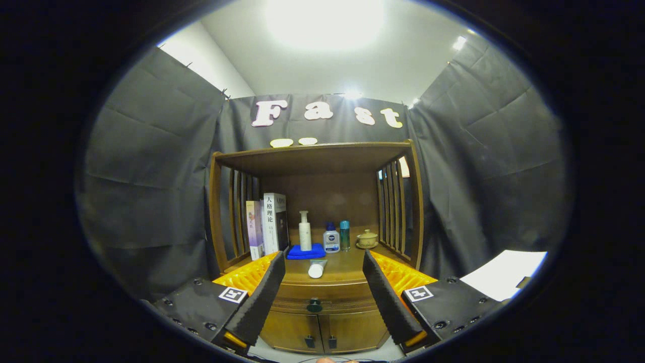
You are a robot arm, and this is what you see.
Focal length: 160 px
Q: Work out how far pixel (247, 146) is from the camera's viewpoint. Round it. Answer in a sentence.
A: Along the camera's viewing axis, pixel (247, 146) is 103 centimeters out.
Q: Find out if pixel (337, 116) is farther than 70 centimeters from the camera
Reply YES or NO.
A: YES
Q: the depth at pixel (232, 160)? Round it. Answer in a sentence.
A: From the viewpoint of this photo, pixel (232, 160) is 43 centimeters away.
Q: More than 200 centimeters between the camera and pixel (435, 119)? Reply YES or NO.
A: NO
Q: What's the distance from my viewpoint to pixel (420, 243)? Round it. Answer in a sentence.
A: Pixel (420, 243) appears at a camera distance of 34 centimeters.
